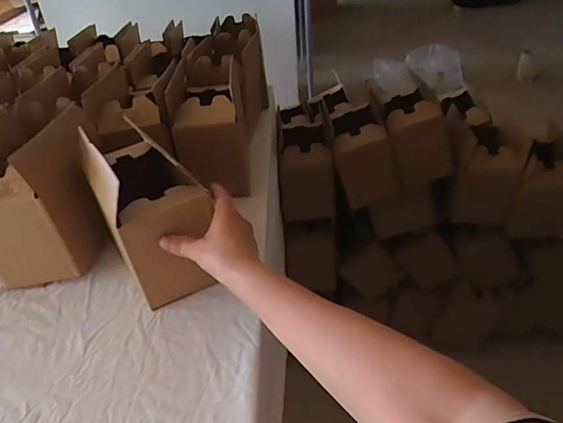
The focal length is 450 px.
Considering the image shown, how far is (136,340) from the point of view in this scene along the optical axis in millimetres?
519

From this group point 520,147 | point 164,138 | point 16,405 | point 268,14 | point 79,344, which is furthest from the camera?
point 268,14

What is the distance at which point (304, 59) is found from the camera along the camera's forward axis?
1543 millimetres

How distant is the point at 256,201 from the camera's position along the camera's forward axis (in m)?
0.751

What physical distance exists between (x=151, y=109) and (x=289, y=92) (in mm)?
951

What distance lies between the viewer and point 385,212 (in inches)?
46.51

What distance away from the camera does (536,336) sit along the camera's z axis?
1274 millimetres

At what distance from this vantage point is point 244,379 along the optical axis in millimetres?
457

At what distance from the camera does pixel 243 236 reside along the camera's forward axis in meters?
0.482

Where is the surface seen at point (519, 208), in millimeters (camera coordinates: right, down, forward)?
(571, -7, 1082)

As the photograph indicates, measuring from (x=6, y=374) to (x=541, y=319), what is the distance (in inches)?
49.94

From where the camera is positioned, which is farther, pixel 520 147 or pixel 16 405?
pixel 520 147

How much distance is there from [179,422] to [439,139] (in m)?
0.865

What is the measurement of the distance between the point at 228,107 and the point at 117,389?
16.64 inches

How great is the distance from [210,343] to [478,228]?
0.888 meters

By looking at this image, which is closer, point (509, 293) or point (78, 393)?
point (78, 393)

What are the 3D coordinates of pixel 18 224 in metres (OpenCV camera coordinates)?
(-0.326, 0.016, 0.558)

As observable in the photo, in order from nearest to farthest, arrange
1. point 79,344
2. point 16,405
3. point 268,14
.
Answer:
point 16,405 < point 79,344 < point 268,14

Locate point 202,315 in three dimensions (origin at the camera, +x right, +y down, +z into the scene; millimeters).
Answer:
(-96, 126, 546)

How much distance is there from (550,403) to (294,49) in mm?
1332

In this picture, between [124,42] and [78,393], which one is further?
[124,42]

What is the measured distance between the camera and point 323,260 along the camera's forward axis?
1.204 meters

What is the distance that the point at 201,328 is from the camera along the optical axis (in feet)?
1.728
